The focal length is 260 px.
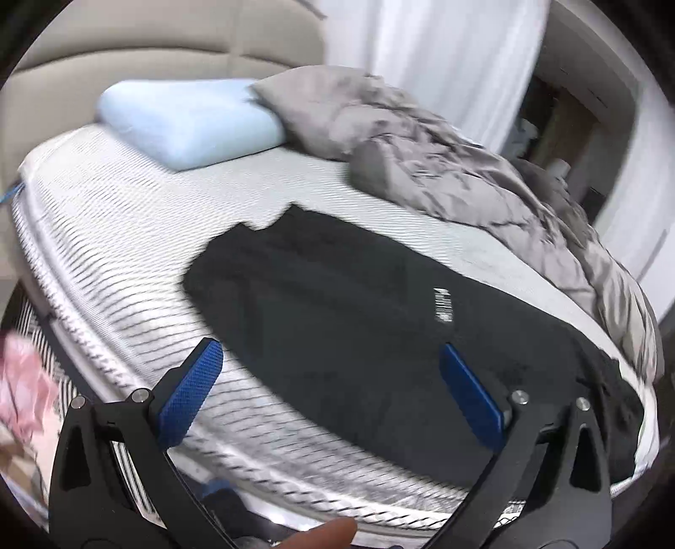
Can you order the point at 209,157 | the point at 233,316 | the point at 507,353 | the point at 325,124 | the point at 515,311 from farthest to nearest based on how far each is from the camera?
1. the point at 325,124
2. the point at 209,157
3. the point at 515,311
4. the point at 507,353
5. the point at 233,316

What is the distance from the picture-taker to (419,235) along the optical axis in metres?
0.540

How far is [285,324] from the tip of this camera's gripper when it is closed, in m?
0.104

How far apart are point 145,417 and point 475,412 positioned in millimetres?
105

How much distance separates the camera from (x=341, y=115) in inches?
28.12

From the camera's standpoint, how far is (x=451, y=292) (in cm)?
36.5

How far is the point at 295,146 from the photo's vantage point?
30.80 inches

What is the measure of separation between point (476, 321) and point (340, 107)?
2.462ft

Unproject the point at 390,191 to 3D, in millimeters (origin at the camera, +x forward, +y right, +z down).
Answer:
(611, 148, -193)

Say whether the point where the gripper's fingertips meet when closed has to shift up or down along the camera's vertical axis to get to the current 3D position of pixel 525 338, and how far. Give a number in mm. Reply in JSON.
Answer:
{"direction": "down", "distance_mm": 78}

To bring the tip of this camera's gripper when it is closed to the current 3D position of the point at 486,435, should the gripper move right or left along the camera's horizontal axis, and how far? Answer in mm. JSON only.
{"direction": "right", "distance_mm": 49}

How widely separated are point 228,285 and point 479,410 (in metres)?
0.227

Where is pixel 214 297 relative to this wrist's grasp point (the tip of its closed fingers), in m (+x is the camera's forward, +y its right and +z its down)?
(0.099, -0.108, -0.009)

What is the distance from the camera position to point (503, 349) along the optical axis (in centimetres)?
29.4

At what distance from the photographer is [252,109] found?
63.1cm

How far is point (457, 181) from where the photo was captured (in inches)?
26.69

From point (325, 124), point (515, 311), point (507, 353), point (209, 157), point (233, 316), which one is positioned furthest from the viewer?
point (325, 124)

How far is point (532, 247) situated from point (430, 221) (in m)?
0.380

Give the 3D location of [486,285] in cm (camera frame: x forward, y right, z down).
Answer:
(42.0, 28.8, 2.9)

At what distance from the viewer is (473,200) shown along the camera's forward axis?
643mm

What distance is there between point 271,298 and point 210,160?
45.3 centimetres

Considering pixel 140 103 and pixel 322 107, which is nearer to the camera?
pixel 140 103

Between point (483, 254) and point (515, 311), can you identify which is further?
point (483, 254)

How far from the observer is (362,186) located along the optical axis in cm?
61.4

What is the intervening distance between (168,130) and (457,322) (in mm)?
656

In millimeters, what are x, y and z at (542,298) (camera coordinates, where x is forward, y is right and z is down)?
(502, 544, 74)
